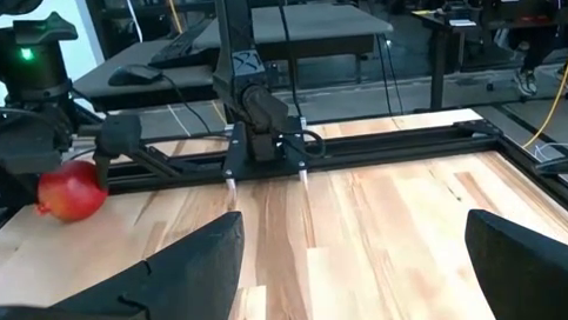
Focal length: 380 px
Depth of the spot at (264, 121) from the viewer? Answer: roughly 54.2 centimeters
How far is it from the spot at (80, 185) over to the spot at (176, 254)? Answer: roughly 50.3 centimeters
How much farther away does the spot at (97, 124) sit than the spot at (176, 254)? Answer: roughly 42.8 centimeters
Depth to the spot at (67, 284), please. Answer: roughly 42.9 centimeters
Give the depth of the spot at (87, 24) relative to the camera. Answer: roughly 323.5 centimeters
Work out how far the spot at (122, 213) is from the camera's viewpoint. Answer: roughly 54.2 centimeters
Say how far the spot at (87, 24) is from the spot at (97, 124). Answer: roughly 321.6 centimeters
